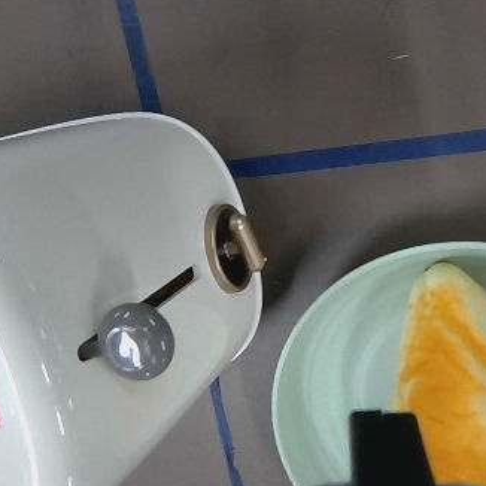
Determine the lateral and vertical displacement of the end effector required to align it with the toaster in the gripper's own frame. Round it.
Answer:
That's 4 inches left and 1 inch up.
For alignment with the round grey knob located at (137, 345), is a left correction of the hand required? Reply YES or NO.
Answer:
YES.
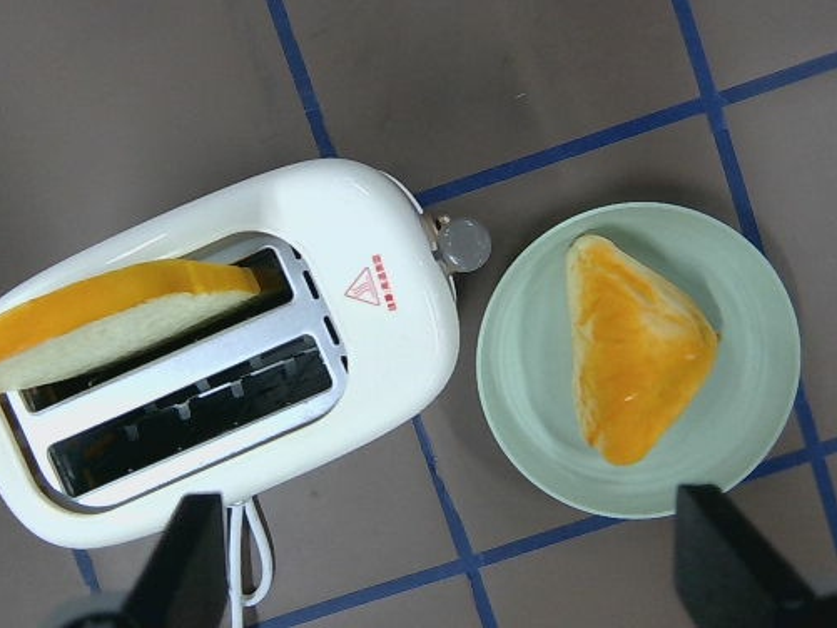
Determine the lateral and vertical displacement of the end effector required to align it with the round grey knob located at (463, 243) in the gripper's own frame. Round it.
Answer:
That's 1 inch right and 1 inch up.
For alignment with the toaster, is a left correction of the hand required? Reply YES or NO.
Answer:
YES.
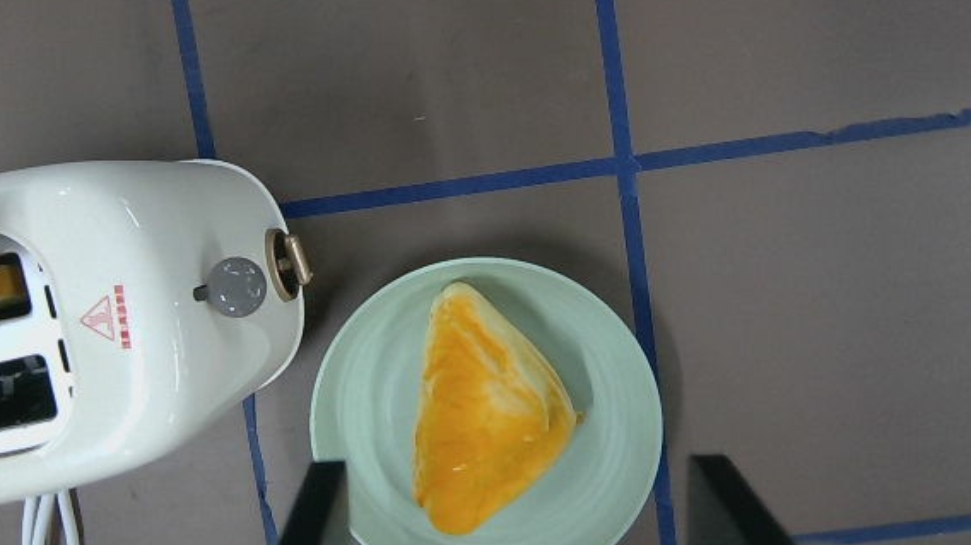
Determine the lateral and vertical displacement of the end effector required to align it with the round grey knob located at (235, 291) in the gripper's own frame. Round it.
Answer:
That's 4 inches left and 0 inches up.
